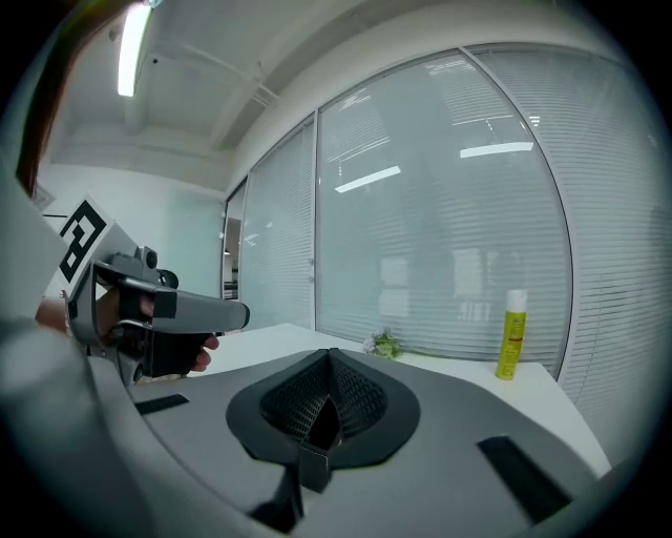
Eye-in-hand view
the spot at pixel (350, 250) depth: 73 cm
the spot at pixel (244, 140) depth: 192 cm
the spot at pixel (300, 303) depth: 91 cm
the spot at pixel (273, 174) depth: 122 cm
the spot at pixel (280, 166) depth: 116 cm
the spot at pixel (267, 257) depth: 117 cm
